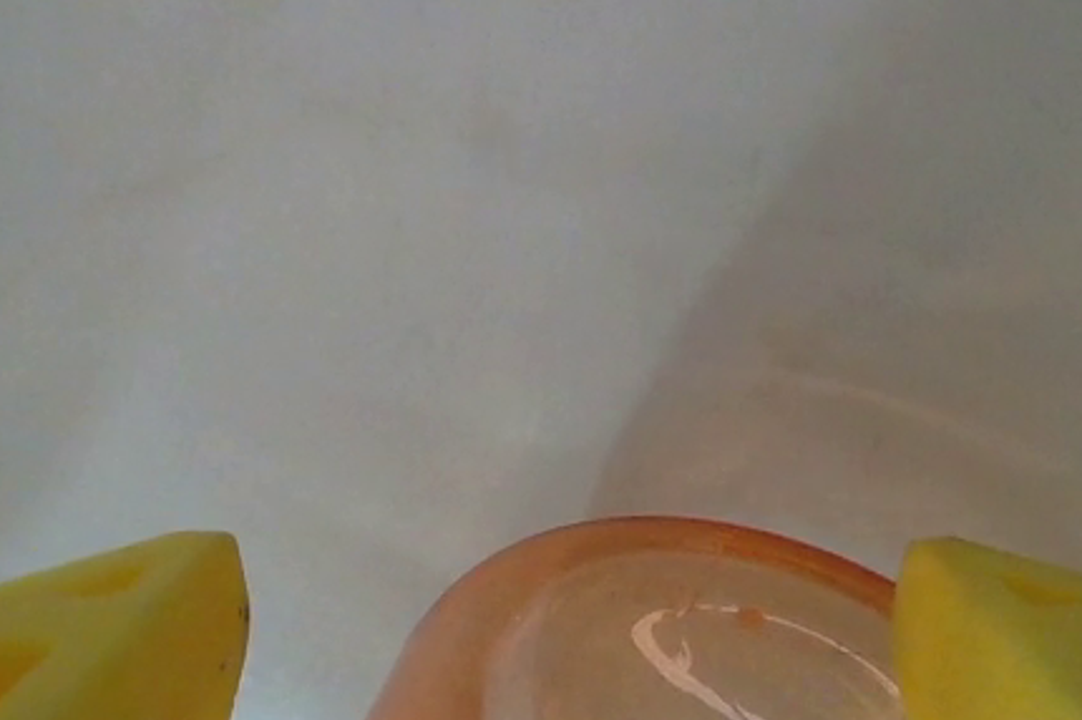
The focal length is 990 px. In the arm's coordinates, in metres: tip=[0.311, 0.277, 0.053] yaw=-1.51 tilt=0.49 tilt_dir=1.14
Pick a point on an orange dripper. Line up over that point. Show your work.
Orange dripper: at (713, 683)
Going straight down, the gripper lands at: (696, 425)
Gap right in the image ~ 0.005 m
Gap up in the image ~ -0.033 m
Image right, in the arm's axes = (cos(yaw), sin(yaw)) = (cos(-1.51), sin(-1.51)) = (0.061, -0.998)
Image up, in the arm's axes = (-sin(yaw), cos(yaw)) = (0.998, 0.061)
Move = gap right * image right + gap up * image up = 0.005 * (0.061, -0.998) + (-0.033) * (0.998, 0.061) = (-0.033, -0.007) m
New position = tip + move = (0.311, 0.277) + (-0.033, -0.007) = (0.278, 0.270) m
Distance to move = sqrt((-0.033)**2 + (-0.007)**2) = 0.034 m
Lined up to begin with (within 0.02 m)? 0.034 >= 0.02, so no
